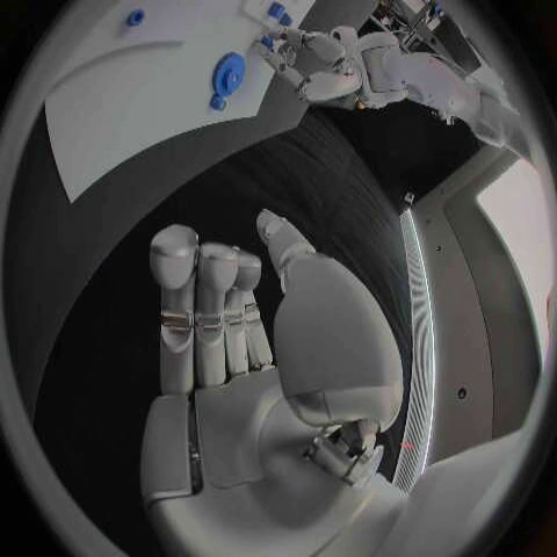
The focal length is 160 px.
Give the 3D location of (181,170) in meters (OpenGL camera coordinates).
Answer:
(-0.176, 0.164, -0.239)

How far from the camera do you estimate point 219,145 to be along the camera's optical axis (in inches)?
11.75

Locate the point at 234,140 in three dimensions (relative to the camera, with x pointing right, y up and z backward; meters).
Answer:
(-0.100, 0.284, -0.338)

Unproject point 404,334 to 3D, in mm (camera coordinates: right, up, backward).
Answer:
(1348, -474, -1231)

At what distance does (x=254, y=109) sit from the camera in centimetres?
27.9

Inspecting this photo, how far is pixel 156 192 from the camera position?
0.211 meters

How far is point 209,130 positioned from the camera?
0.235 m

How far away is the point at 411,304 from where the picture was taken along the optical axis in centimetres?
149.3

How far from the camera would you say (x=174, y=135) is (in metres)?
0.161

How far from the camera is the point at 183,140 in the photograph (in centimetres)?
19.9

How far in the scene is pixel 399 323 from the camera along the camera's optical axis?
1227 mm

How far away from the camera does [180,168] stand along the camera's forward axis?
0.769 ft
